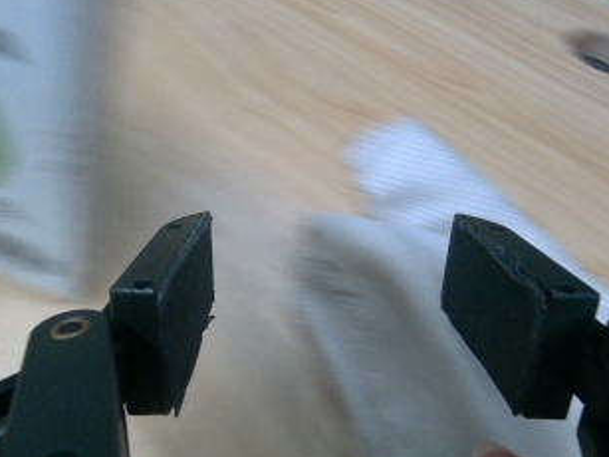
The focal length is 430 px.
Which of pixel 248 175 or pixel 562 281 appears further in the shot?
pixel 248 175

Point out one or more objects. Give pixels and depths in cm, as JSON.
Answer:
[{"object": "crumpled white cloth", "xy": [421, 187], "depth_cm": 18.3}]

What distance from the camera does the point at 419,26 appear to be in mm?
273

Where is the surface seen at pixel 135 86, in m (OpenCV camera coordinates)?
(-0.085, -0.071, 0.212)

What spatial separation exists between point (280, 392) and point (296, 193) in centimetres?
8.2

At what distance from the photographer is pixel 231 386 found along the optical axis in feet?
0.451

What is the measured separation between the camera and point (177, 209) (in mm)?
173

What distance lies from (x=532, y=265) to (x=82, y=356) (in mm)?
75

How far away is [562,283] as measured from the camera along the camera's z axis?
7.1cm

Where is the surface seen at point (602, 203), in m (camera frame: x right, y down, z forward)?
(0.137, -0.011, 0.202)

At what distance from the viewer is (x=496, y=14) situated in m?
0.292

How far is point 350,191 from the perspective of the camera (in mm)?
189

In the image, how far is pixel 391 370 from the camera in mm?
137

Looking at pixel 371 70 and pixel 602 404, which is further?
pixel 371 70

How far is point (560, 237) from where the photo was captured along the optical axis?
18.8 centimetres

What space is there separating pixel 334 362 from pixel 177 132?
0.125m

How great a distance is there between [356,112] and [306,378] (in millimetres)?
135

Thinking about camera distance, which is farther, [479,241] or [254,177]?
[254,177]
